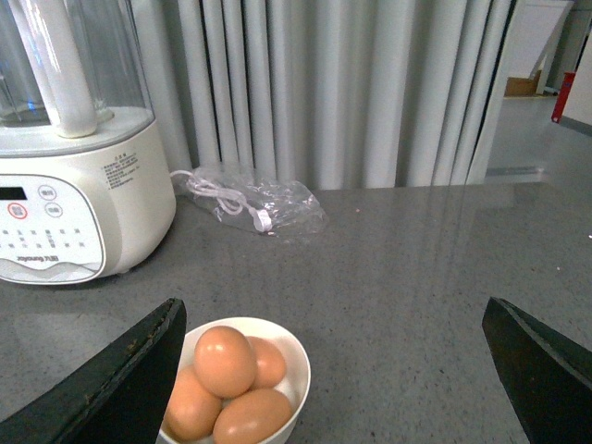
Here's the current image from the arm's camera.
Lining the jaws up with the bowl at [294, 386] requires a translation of 1.0 centimetres left and 18.3 centimetres down.
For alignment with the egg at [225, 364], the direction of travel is left.
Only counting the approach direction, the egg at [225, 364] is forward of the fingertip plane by 9.3 centimetres.
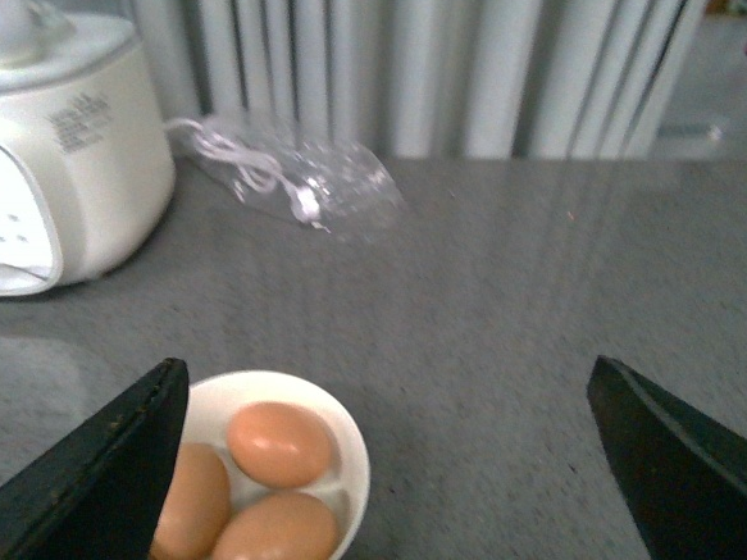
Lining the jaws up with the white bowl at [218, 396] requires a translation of 7.4 centimetres left and 13.5 centimetres down.
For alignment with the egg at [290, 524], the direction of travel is left.
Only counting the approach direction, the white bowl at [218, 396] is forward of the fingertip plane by 12.7 centimetres.
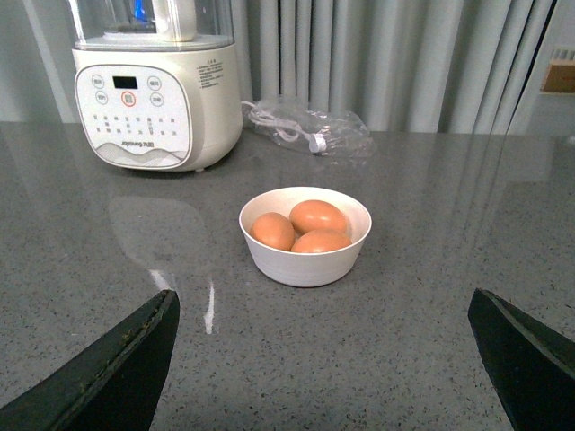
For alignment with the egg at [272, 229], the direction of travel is left.
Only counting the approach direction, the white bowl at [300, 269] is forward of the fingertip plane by 15.5 centimetres.
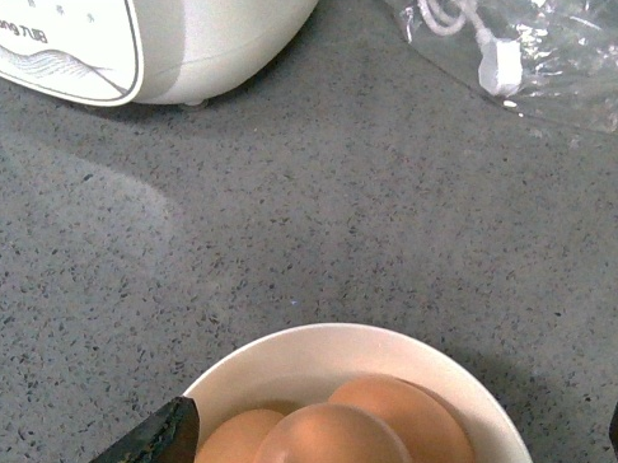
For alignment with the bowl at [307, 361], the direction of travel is left.
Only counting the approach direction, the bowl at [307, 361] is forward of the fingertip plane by 6.6 centimetres.
